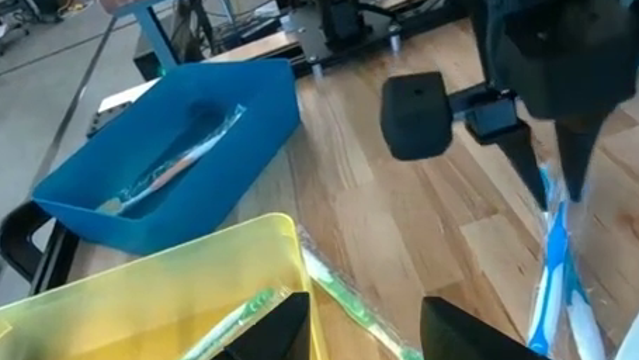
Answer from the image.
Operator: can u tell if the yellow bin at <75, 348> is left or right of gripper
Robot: Left, that's it.
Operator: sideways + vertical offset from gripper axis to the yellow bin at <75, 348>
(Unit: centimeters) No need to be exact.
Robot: It's 22 cm left and 15 cm down.
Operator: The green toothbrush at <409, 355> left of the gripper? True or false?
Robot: false
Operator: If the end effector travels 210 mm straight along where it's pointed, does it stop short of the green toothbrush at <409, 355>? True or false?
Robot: false
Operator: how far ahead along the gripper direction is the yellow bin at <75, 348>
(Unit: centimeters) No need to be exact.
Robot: 22 cm in the pointing direction.
